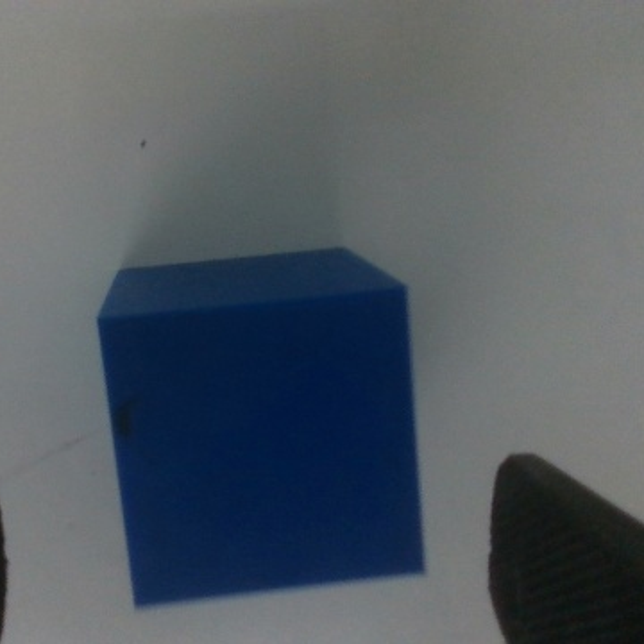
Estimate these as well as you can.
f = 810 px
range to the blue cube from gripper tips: 0.02 meters
